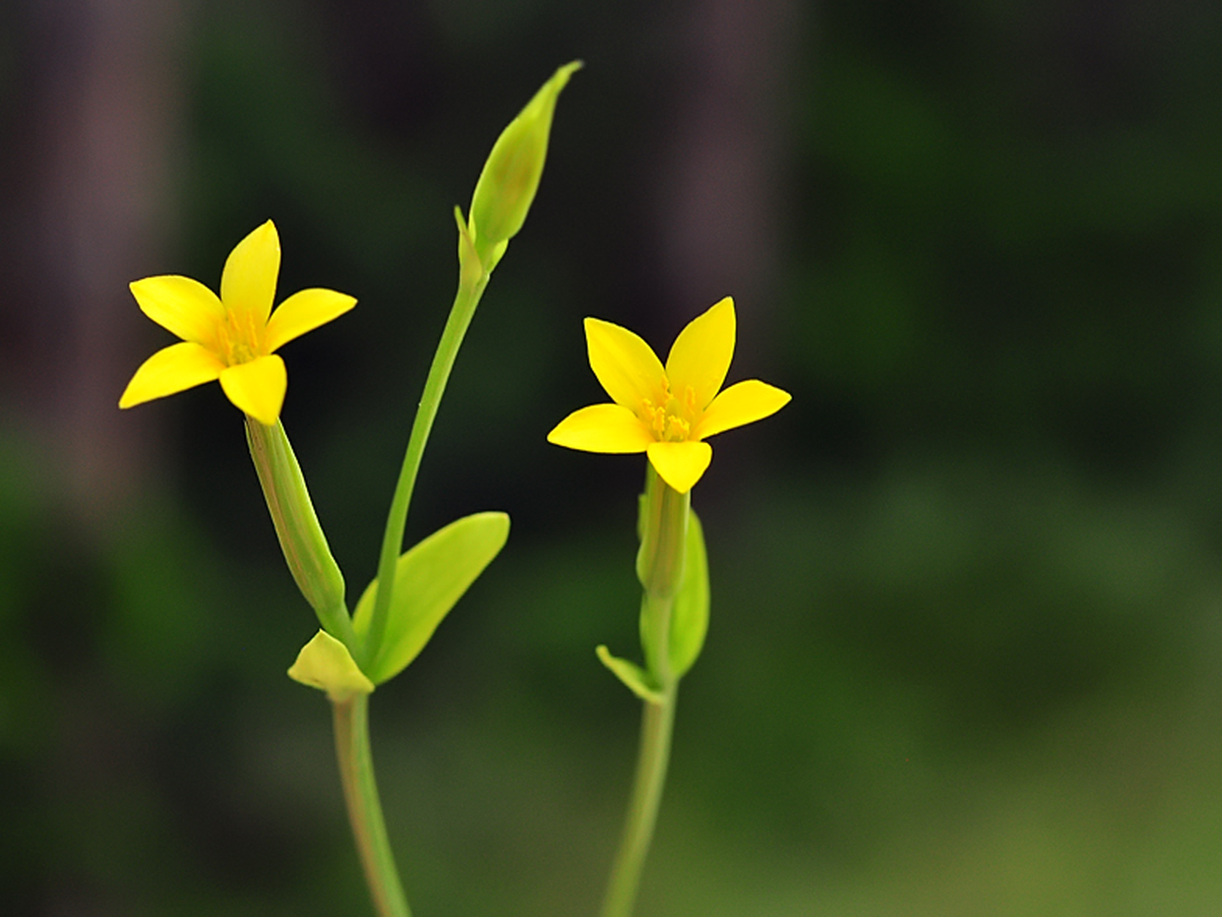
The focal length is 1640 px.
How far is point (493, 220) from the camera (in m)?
0.080
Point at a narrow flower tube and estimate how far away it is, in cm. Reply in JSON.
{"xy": [300, 527], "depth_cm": 8.2}
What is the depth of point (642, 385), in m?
0.084
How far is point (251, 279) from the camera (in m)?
0.080
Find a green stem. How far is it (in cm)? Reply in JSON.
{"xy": [416, 451], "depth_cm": 8.0}
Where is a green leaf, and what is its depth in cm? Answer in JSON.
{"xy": [429, 588], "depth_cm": 8.8}
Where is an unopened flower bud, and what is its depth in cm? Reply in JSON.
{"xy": [515, 172], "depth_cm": 7.9}
